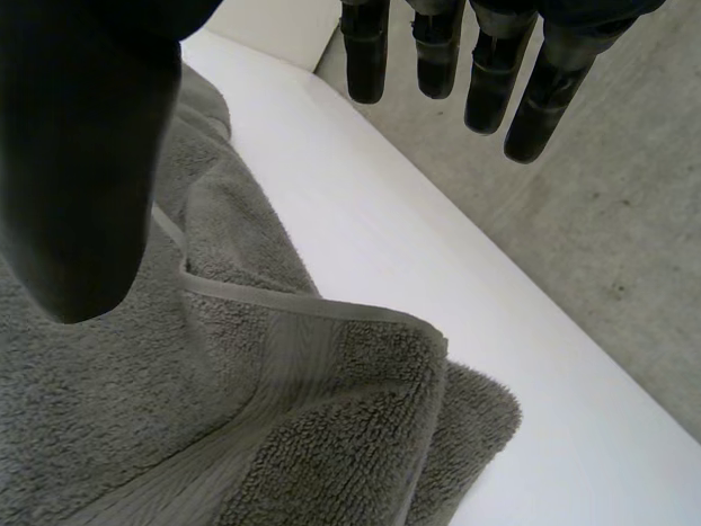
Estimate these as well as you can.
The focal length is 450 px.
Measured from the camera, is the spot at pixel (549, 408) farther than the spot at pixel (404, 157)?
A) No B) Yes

A) No

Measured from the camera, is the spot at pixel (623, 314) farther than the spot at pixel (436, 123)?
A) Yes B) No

B) No

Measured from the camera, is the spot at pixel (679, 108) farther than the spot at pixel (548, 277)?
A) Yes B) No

B) No

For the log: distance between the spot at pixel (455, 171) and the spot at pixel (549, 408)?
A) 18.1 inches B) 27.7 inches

A) 18.1 inches

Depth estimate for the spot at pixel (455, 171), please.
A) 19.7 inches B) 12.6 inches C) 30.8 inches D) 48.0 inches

C) 30.8 inches

